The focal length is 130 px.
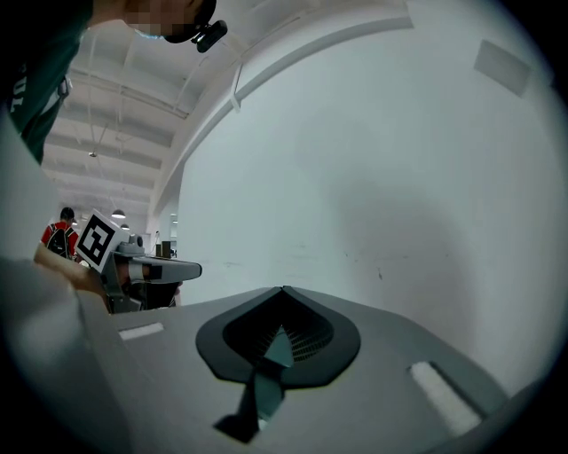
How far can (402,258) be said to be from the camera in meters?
0.242

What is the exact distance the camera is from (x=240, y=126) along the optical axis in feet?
2.168

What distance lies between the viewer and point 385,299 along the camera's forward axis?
24.9cm

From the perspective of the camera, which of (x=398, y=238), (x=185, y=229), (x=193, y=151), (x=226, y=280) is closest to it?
(x=398, y=238)

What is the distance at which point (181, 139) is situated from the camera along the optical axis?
1.585 metres

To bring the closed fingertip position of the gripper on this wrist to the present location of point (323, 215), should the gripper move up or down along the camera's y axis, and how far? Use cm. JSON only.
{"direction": "up", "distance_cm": 7.7}

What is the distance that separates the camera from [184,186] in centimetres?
113.8

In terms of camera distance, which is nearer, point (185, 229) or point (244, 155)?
point (244, 155)

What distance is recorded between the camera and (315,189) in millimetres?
381

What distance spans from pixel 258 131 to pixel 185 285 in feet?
4.056

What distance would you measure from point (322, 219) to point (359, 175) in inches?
6.12

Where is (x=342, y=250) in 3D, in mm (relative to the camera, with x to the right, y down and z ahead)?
(145, 69, 324)

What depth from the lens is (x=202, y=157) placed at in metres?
0.930

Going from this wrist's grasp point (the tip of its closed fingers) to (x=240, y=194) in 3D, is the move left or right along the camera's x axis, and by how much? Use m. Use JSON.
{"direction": "left", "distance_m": 0.189}

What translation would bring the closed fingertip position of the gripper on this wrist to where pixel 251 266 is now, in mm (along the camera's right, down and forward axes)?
(-122, 110, 382)

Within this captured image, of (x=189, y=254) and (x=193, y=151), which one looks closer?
(x=189, y=254)

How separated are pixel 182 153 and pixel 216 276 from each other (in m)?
1.475

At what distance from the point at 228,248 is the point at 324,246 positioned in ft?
1.430

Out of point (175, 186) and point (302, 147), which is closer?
point (302, 147)

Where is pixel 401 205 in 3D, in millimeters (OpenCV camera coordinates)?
(270, -43, 253)

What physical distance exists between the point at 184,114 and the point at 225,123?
2.081 meters

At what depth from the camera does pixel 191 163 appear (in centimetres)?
110.8

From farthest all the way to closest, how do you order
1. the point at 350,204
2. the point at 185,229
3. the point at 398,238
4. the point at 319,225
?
the point at 185,229 → the point at 319,225 → the point at 350,204 → the point at 398,238

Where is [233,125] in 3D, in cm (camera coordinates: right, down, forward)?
(-32.6, -62.3, 70.7)

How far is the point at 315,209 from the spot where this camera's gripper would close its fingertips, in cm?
30.0

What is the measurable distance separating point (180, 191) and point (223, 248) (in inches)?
43.86

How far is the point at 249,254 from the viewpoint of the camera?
0.501 m
